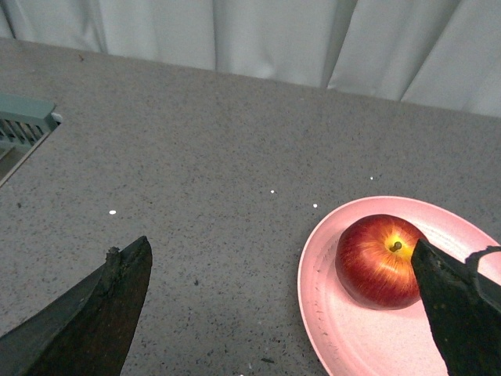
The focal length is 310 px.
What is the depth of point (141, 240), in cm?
9.4
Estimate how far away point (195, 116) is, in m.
0.47
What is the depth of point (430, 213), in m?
0.34
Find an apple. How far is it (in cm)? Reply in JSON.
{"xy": [374, 270], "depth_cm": 24.1}
